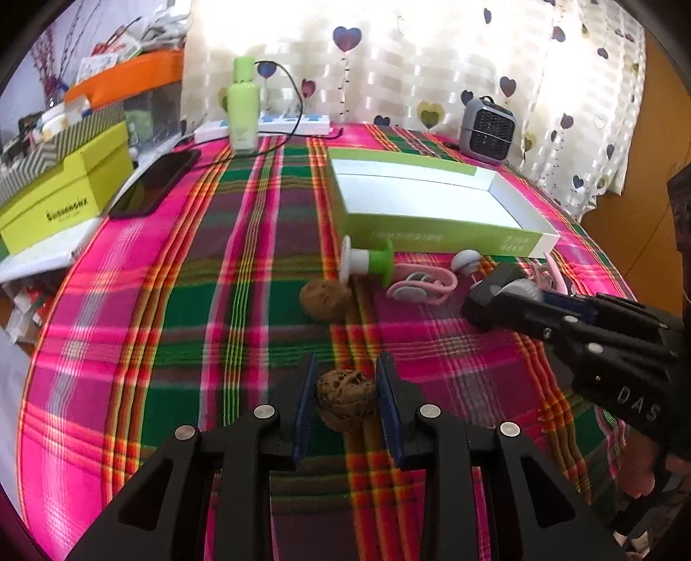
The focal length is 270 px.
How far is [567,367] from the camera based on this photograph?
15.1 centimetres

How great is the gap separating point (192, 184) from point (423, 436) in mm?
332

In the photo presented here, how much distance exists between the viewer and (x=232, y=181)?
27.2 cm

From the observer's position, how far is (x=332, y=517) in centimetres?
9.0

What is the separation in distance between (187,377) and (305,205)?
7.25 inches

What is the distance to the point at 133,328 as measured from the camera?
0.455 feet

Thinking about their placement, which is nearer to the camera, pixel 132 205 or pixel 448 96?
pixel 132 205

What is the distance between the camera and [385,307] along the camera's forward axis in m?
0.174

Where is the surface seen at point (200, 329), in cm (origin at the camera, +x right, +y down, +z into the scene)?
(-9.0, 2.3, 14.6)

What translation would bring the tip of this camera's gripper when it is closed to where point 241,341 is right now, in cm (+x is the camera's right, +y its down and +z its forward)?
(-6.1, -0.6, 1.5)

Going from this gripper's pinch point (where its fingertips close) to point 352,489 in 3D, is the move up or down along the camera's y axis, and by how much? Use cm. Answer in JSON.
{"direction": "down", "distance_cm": 5.7}

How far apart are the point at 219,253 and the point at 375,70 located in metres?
0.550

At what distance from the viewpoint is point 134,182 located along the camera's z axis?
0.828 feet

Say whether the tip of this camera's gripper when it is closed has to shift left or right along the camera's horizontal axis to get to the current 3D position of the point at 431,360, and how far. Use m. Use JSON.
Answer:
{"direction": "right", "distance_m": 0.052}

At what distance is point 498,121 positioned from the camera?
1.245ft

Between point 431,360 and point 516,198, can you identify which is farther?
point 516,198

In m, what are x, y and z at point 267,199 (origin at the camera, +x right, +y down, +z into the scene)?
(-0.079, -0.095, 0.249)

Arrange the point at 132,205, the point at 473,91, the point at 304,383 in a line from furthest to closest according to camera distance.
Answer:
the point at 473,91 > the point at 132,205 > the point at 304,383

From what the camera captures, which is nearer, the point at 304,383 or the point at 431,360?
the point at 304,383

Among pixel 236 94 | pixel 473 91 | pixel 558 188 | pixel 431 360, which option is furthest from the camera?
pixel 558 188

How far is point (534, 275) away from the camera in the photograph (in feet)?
0.615

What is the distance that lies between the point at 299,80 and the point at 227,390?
62.3 centimetres

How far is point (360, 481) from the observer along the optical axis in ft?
0.339

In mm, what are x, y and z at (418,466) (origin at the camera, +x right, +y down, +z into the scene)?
(22, 52, 65)

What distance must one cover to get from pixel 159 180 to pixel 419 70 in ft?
1.964

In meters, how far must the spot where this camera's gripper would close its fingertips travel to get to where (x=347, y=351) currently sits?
0.019

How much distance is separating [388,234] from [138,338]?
0.638ft
